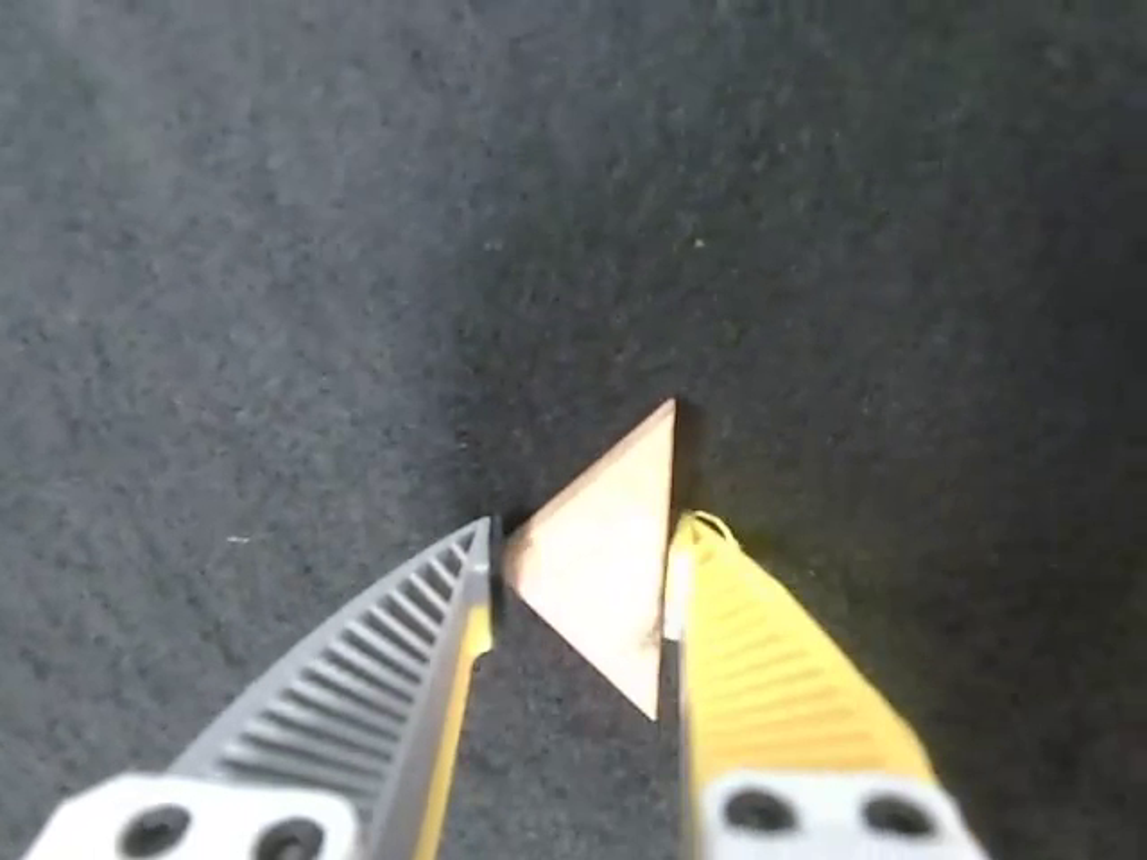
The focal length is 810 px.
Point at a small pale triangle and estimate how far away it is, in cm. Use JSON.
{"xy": [601, 547], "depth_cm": 11.7}
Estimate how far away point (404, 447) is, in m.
0.119
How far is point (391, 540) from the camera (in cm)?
12.5
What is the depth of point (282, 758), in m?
0.081
